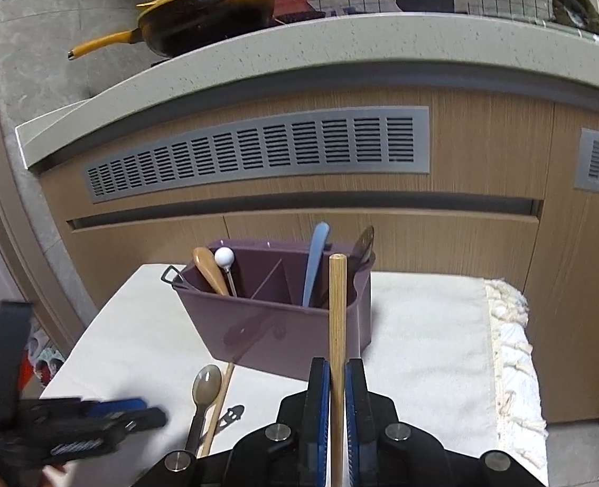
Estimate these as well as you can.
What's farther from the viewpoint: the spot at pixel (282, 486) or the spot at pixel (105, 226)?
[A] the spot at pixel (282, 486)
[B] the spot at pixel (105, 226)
[B]
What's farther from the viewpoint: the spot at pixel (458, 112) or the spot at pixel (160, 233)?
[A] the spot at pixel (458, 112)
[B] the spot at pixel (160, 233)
[B]
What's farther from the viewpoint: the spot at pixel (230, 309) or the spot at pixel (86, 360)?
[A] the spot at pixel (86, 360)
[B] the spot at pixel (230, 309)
[A]
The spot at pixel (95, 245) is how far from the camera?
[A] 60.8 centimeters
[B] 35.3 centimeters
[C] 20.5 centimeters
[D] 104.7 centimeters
[A]
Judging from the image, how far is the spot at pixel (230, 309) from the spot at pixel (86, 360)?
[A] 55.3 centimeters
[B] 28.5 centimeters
[B]
